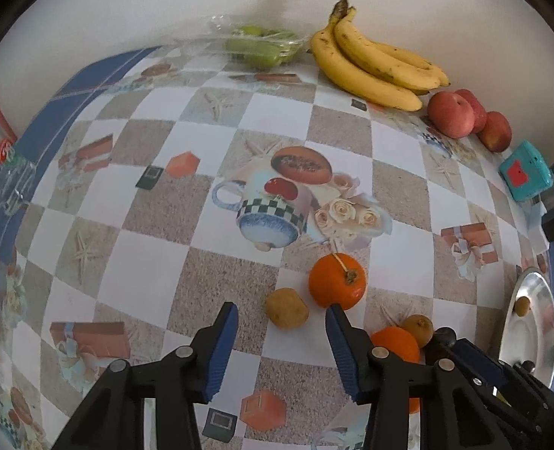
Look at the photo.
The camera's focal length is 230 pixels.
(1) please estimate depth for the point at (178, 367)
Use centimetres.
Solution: 6.1 centimetres
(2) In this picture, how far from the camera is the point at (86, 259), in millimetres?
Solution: 145 millimetres
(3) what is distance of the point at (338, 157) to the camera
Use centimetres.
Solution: 20.3 centimetres
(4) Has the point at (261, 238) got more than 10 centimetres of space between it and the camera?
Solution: yep
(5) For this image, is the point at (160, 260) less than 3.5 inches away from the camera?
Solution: nope
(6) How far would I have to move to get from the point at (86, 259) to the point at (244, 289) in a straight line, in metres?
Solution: 0.141 metres
